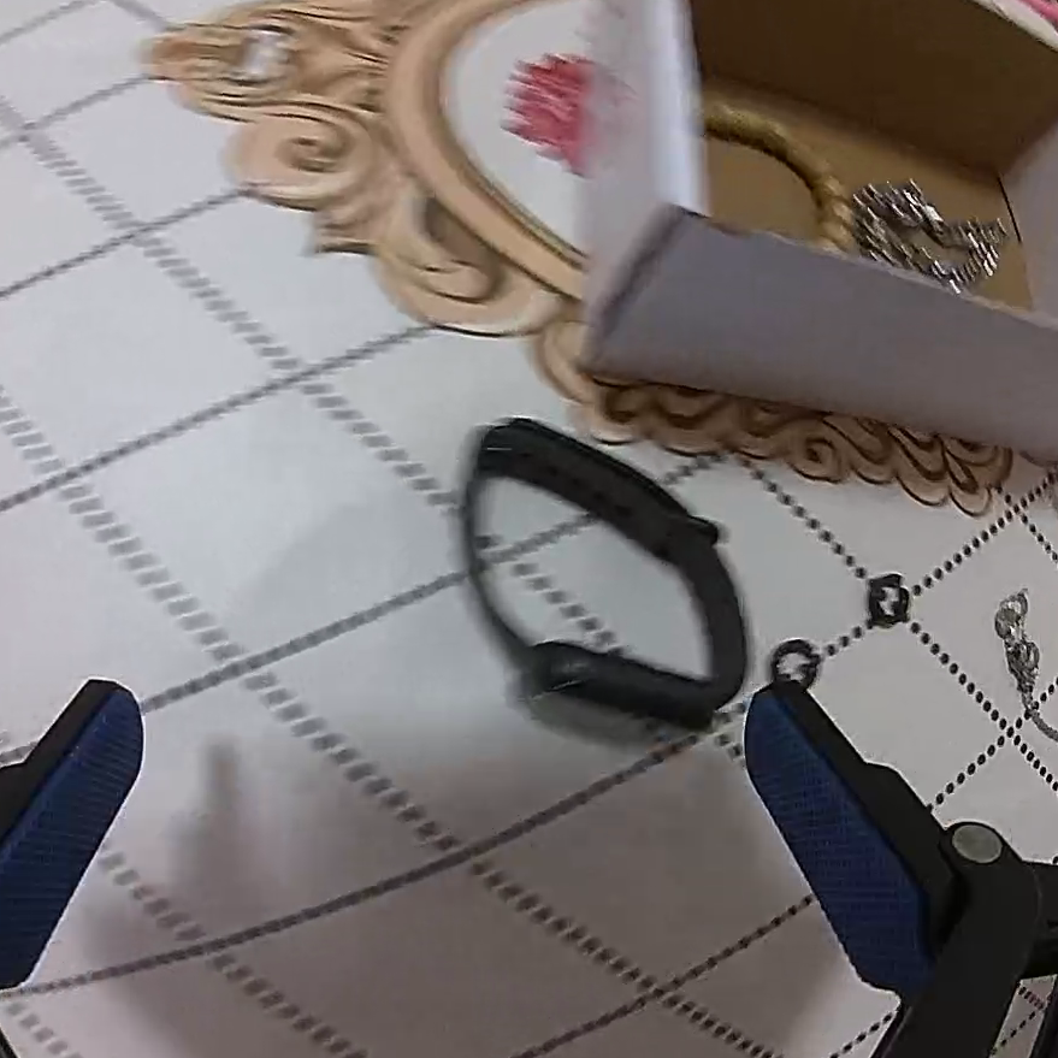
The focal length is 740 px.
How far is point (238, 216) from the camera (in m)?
0.180
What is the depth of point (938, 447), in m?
0.179
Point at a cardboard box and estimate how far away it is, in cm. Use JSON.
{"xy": [711, 285], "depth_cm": 12.6}
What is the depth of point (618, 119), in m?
0.151
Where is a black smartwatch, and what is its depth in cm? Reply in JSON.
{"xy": [518, 449], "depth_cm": 16.2}
